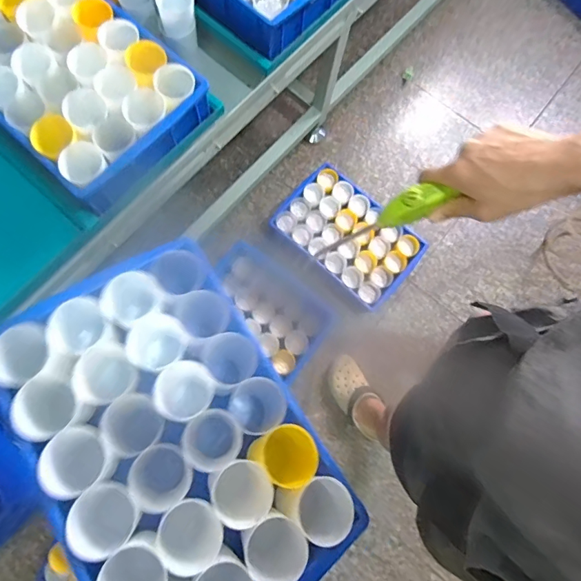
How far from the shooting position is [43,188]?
0.70m

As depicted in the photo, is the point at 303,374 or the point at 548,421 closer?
the point at 548,421

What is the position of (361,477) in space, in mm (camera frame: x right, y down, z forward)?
(190, 504, 1254)

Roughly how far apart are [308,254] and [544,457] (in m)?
1.03

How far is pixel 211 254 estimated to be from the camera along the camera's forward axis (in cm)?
131.8

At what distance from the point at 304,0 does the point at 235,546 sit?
0.82 meters

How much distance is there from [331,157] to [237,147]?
1.013ft

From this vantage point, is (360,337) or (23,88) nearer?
(23,88)

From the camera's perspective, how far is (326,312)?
127.7 centimetres

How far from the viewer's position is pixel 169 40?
74.7cm

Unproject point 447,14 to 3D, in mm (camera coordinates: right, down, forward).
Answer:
(559, -987, 1514)

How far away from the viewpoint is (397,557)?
4.006 ft

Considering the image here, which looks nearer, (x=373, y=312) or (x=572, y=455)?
(x=572, y=455)

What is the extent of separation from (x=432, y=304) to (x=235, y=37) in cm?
94.3

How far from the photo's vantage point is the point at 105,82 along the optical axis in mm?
638

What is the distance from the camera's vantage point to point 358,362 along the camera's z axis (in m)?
1.30

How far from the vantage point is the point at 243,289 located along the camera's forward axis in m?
1.25

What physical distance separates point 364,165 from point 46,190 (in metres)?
1.00

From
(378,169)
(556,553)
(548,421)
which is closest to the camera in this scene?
(556,553)

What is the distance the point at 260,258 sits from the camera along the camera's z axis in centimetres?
122.8

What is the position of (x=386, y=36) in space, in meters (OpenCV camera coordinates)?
(0.332, -0.885, 1.473)

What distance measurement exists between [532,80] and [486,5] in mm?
318

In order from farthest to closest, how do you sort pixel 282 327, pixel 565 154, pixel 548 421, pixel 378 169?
pixel 378 169
pixel 282 327
pixel 565 154
pixel 548 421
